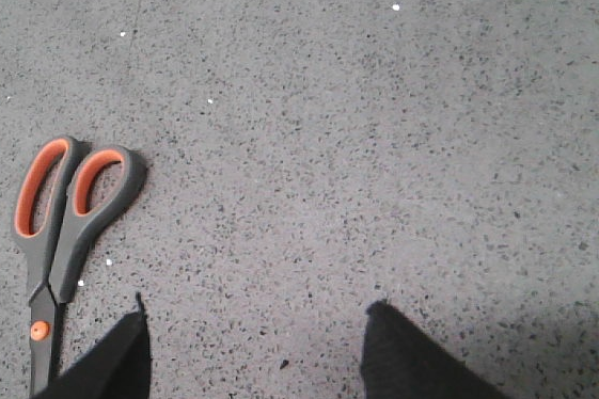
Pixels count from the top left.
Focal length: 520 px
Does the scissors appear on the right-hand side relative to the gripper?
A. Yes
B. No
B
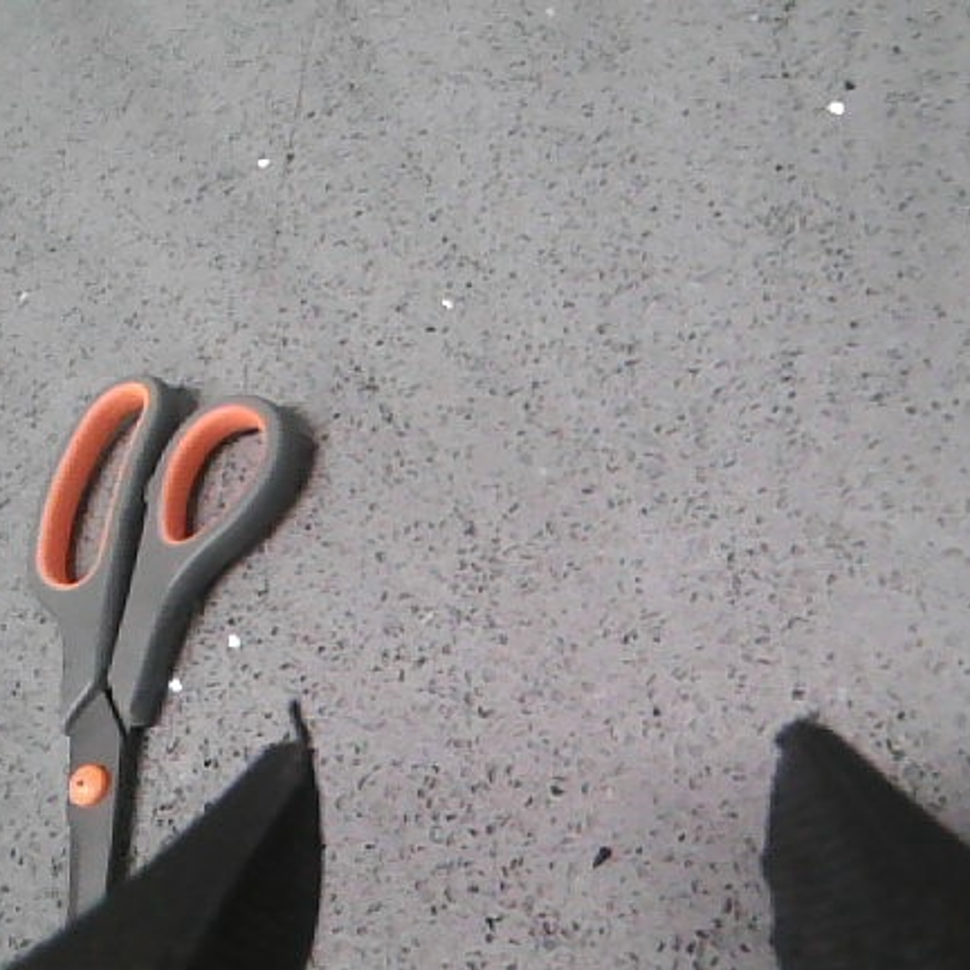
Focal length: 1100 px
Does the scissors appear on the right-hand side relative to the gripper?
A. No
B. Yes
A
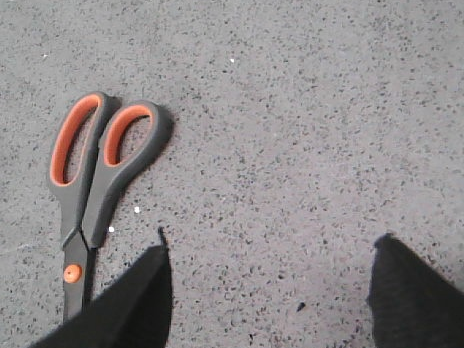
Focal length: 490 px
Does the scissors appear on the right-hand side relative to the gripper?
A. Yes
B. No
B
